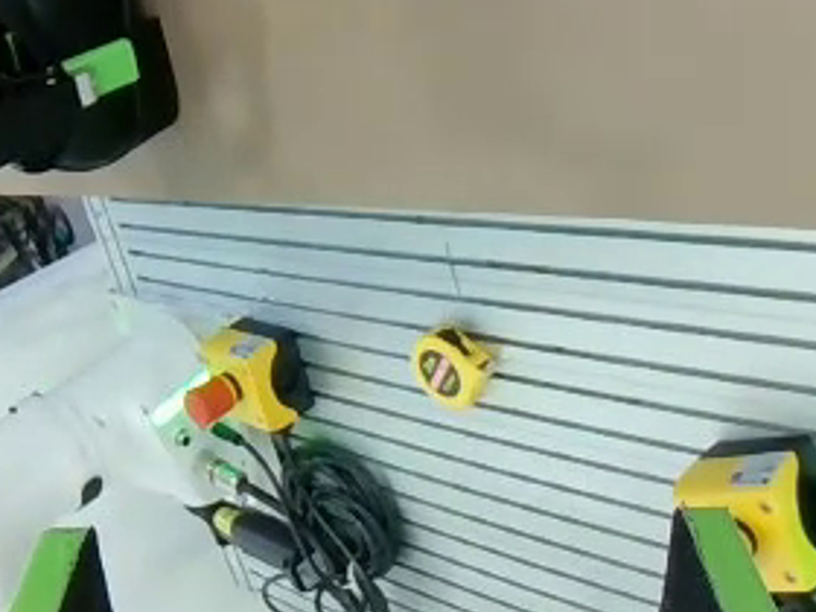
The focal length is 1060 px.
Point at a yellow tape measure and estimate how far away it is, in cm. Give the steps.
Position in the image: (450, 362)
Endpoints: (417, 345), (482, 388)
Span in pixels = √((482 − 417)² + (388 − 345)²) = 78 px
True span ≈ 5.8 cm
Depth = focal length × true span ÷ span in pixels = 1060 × 5.8 ÷ 78 = 78.8 cm
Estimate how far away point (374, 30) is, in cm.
49.1
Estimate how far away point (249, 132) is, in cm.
59.7
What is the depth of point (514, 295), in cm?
71.1
